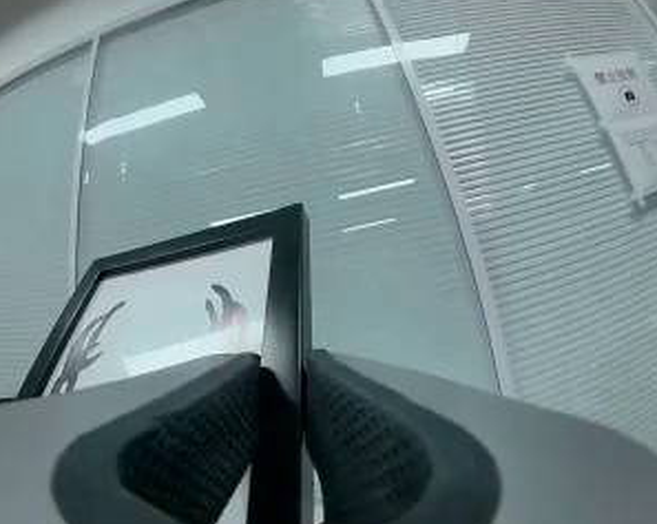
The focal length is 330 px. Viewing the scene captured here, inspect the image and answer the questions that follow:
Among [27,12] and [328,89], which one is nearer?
[328,89]

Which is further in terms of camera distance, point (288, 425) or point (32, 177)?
point (32, 177)

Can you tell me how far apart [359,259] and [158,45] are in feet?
3.60

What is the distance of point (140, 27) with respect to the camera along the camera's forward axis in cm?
102.5

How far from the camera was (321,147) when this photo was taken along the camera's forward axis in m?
0.89

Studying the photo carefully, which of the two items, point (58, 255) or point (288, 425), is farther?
point (58, 255)

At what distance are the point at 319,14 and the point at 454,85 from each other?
533 millimetres

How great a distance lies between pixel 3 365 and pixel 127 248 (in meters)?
0.69

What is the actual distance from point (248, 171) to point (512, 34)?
0.99 meters

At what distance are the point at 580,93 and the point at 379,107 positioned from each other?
26.25 inches

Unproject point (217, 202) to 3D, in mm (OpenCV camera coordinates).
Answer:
(-309, -161, 893)

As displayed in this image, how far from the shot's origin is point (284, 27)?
3.155 feet

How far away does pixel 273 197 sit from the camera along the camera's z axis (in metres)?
0.88

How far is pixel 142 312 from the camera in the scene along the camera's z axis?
0.15 m

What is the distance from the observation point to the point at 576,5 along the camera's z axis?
902 mm

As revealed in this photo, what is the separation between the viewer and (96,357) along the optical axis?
13.8 cm

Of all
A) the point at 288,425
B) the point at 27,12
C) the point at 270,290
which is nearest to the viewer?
the point at 288,425

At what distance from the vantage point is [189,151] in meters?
0.92

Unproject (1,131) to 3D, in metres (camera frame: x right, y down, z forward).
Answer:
(-1.480, -0.515, 1.015)

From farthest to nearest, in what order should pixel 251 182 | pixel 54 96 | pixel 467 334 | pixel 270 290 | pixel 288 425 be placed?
pixel 54 96 → pixel 251 182 → pixel 467 334 → pixel 270 290 → pixel 288 425

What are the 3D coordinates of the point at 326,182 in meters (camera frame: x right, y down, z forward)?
(-0.003, -0.211, 0.879)

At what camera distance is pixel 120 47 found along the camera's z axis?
1019 millimetres

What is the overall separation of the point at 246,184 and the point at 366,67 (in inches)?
20.46
